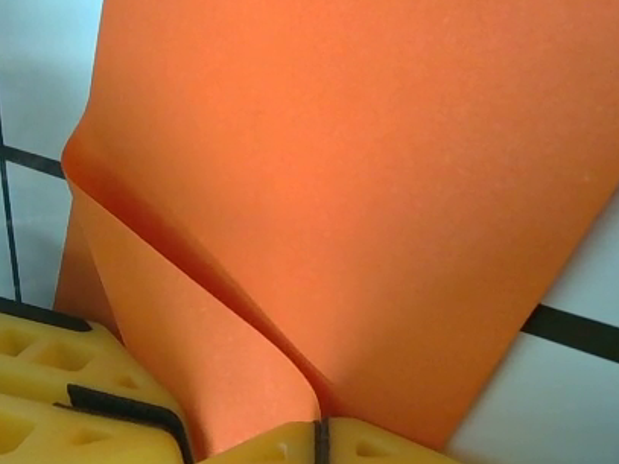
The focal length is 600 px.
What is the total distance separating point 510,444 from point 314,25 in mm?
60

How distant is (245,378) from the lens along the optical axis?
0.333ft

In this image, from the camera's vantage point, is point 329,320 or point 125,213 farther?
point 125,213

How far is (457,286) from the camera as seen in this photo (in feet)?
0.246

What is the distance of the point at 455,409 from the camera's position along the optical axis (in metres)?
0.079

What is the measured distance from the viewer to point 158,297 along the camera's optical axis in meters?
0.112

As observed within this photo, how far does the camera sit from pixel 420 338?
8.0 centimetres

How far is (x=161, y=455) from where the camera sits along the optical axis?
0.327 feet

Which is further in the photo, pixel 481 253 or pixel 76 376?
pixel 76 376

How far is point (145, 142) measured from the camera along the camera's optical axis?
0.111 meters

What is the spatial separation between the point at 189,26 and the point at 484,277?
62 millimetres

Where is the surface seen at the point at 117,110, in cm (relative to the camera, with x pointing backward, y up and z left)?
(-11.5, 2.3, 3.7)

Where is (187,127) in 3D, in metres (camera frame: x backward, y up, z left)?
(-0.102, 0.018, 0.021)

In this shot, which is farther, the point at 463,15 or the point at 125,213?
the point at 125,213

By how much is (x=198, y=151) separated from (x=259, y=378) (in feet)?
0.129

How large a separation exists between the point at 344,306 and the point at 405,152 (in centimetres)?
2.5

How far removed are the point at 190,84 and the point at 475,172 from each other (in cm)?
5.2

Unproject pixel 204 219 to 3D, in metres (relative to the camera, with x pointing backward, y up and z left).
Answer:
(-0.105, 0.002, 0.018)

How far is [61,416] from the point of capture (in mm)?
100

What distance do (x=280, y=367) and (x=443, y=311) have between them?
0.032 m

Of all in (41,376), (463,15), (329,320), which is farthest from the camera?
(41,376)

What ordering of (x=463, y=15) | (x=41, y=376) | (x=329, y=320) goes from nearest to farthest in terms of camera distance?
(x=463, y=15) < (x=329, y=320) < (x=41, y=376)

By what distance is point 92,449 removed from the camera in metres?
0.094
